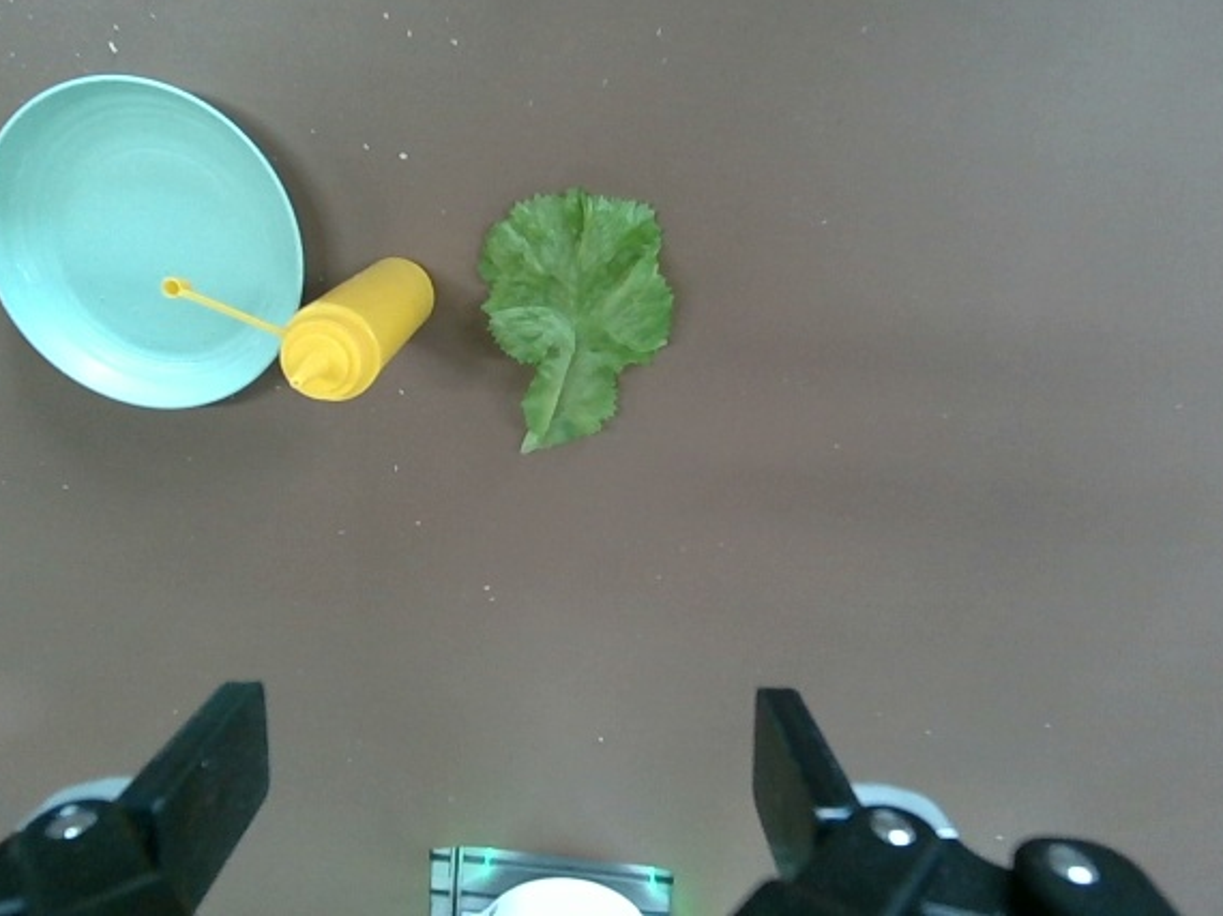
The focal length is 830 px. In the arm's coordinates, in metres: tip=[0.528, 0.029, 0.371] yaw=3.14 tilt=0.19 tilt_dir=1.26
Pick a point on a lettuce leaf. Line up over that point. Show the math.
Lettuce leaf: at (580, 299)
Spot straight below the gripper: (584, 327)
Offset right in the picture ≈ -0.002 m
Offset up in the picture ≈ 0.017 m
Picture right, in the arm's axes = (cos(yaw), sin(yaw)) = (cos(3.14), sin(3.14)) = (-1.000, 0.002)
Picture up, in the arm's axes = (-sin(yaw), cos(yaw)) = (-0.002, -1.000)
Move = offset right * picture right + offset up * picture up = -0.002 * (-1.000, 0.002) + 0.017 * (-0.002, -1.000) = (0.002, -0.017) m
Goal = tip + move = (0.528, 0.029) + (0.002, -0.017) = (0.530, 0.012) m
Length of the move = sqrt(0.002^2 + (-0.017)^2) = 0.017 m
Lined up before moving (within 0.02 m)? 0.017 < 0.02, so yes
